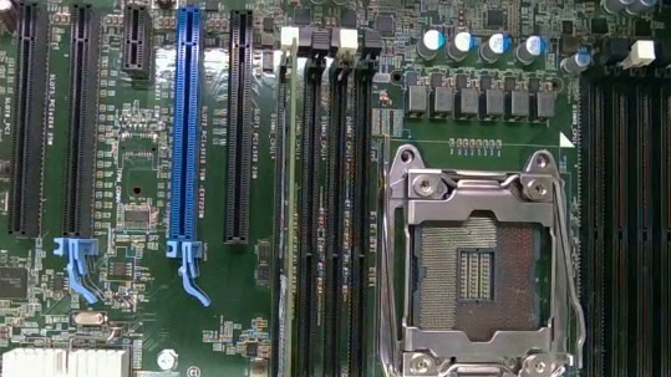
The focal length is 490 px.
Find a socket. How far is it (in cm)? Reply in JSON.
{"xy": [484, 271], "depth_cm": 19.4}
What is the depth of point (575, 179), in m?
0.20
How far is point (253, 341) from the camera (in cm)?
19.2
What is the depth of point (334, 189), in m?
0.19
